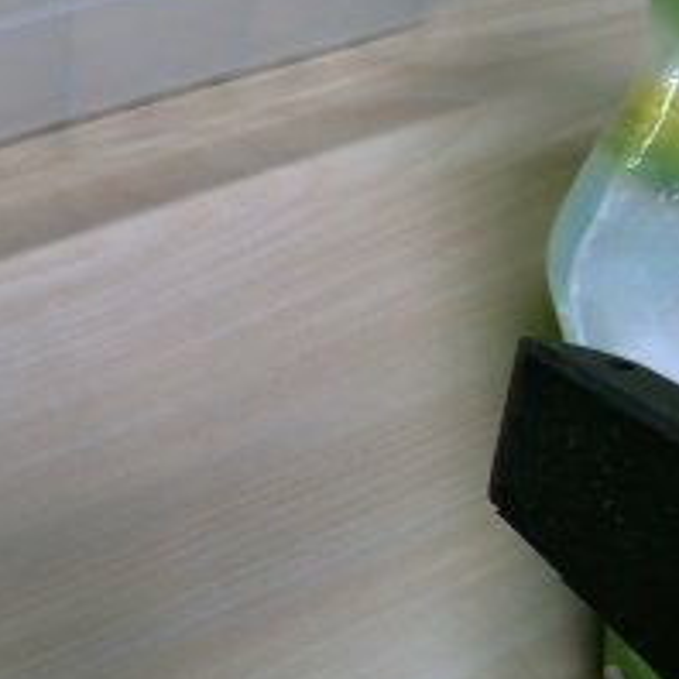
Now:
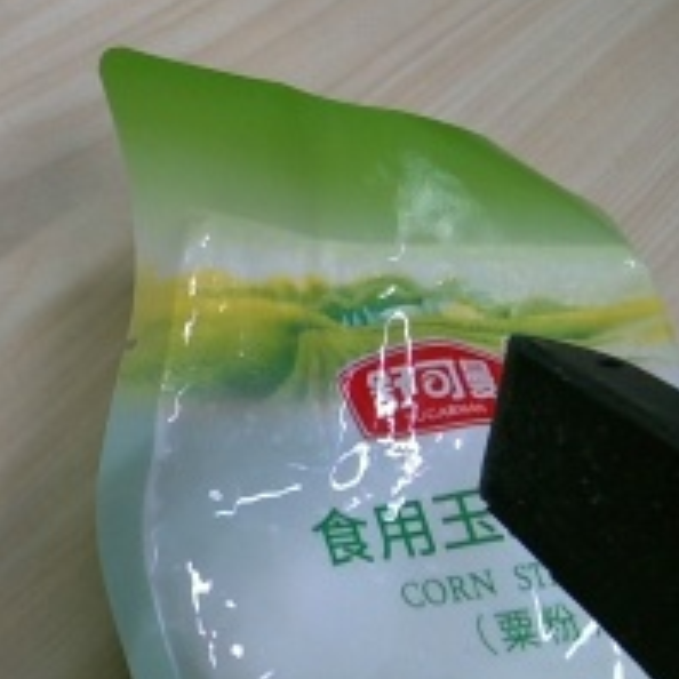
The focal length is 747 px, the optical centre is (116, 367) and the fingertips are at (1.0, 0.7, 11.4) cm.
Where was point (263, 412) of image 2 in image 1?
out of view
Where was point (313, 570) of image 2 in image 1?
out of view
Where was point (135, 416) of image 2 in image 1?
[595, 180]
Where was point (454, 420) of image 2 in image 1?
out of view
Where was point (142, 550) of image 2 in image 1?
[569, 283]
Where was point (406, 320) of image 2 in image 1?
out of view
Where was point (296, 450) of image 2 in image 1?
out of view
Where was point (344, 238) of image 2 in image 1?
out of view
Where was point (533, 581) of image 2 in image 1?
out of view
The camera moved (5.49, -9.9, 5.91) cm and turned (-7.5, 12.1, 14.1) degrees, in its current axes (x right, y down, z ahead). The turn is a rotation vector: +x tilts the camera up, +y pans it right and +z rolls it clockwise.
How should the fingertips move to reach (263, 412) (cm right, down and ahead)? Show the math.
Same point in image 1: out of view, so can't triangulate
Depth by eye ≈ 13.9 cm
Right of the camera = (x − centre x) × depth ÷ focal length = (263 − 116) × 13.9 ÷ 747 = 2.7 cm
Down from the camera = (y − centre y) × depth ÷ focal length = (412 − 367) × 13.9 ÷ 747 = 0.8 cm
From the fingertips = (right, down, depth) − fingertips = (2.7, 0.8, 13.9) − (1.0, 0.7, 11.4) = (1.7, 0.1, 2.5) cm
Would closing now pinch that exact spot? no
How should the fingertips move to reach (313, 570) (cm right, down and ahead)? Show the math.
Same point in image 1: out of view, so can't triangulate
Depth by eye ≈ 13.7 cm
Right of the camera = (x − centre x) × depth ÷ focal length = (313 − 116) × 13.7 ÷ 747 = 3.6 cm
Down from the camera = (y − centre y) × depth ÷ focal length = (570 − 367) × 13.7 ÷ 747 = 3.7 cm
From the fingertips = (right, down, depth) − fingertips = (3.6, 3.7, 13.7) − (1.0, 0.7, 11.4) = (2.6, 3.0, 2.3) cm
Would closing now pinch that exact spot? no
